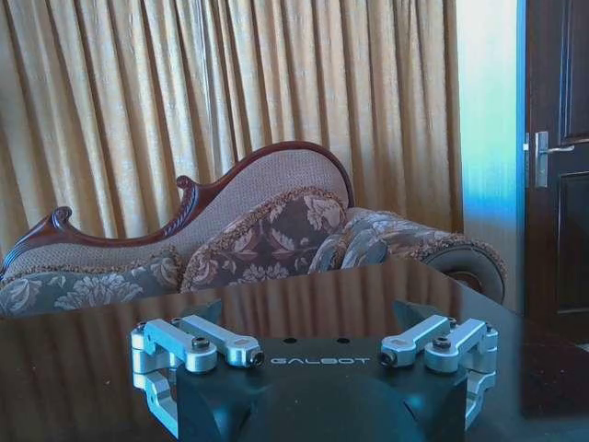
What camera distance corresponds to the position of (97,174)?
2.115 metres

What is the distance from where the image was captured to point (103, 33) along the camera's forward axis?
6.574ft

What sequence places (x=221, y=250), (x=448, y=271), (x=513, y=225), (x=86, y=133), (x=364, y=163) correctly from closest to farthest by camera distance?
(x=448, y=271) < (x=221, y=250) < (x=513, y=225) < (x=86, y=133) < (x=364, y=163)

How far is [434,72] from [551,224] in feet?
4.263

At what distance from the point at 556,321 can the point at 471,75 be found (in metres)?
1.288

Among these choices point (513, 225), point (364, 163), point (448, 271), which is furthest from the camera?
point (364, 163)

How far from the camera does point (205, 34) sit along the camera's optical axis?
209.6 cm

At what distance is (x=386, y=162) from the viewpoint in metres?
2.441

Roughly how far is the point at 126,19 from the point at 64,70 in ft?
1.479

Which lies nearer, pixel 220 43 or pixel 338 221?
pixel 338 221

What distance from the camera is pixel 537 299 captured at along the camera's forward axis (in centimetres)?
165.7

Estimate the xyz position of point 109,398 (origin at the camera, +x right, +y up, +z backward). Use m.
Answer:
(-0.167, -0.161, -0.328)

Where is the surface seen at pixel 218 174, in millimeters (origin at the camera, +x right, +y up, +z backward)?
(-444, 301, -2226)

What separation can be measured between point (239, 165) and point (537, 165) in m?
1.329

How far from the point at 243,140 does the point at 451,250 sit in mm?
1581

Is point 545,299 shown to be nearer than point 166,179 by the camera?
Yes

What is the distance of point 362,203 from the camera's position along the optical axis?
7.986 feet

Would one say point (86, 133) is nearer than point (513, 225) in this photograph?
No

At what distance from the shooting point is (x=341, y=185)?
5.859 feet

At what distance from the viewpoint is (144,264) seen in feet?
4.964

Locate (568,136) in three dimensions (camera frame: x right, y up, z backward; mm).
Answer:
(1181, 368, -1517)

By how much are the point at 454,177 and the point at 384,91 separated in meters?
0.758

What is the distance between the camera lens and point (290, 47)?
2.228 metres
